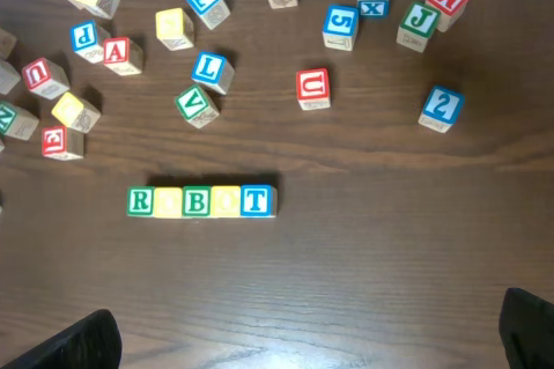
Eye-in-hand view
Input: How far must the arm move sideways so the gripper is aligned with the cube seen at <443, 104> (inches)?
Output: From here, 5.2 in right.
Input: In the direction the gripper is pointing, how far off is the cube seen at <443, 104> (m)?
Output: 0.275 m.
